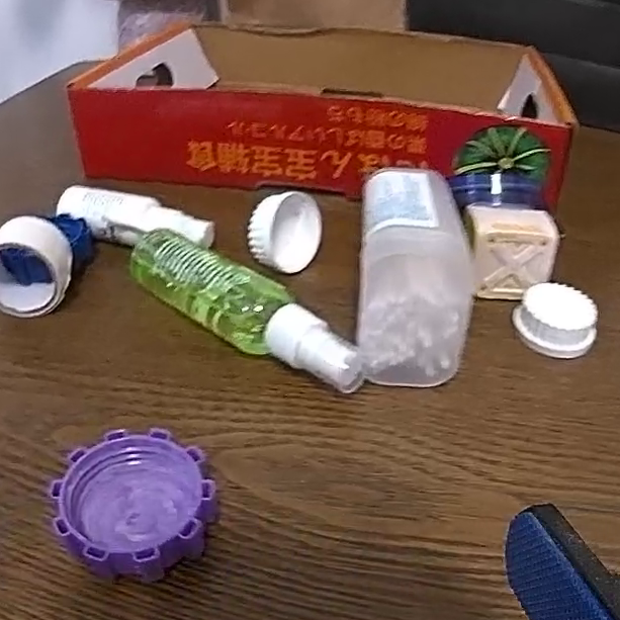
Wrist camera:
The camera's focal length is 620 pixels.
Input: If a gradient fades the image to black at its top edge, which of the purple notched cap near (x=138, y=503) or the white bottle near (x=413, y=252) would be dimmed more?
Output: the white bottle
Input: If someone looks at this photo as it is, which side, left or right, should they search for the white tape roll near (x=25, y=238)?
Output: left
Input: If every pixel's y were replaced by height minus y, which side would the white bottle near (x=413, y=252) land on, right or left?
Output: right
Input: Trading the positions of the white tape roll and the purple notched cap near (x=138, y=503), which of them, the white tape roll or the purple notched cap near (x=138, y=503), moves to the right?
Output: the white tape roll
Input: With scissors working up from the picture's bottom, which of the purple notched cap near (x=138, y=503) or the white tape roll do they reach first?
Output: the purple notched cap
Input: Relative to the purple notched cap near (x=138, y=503), does the white tape roll belong to the background or the foreground of the shot?
Output: the background
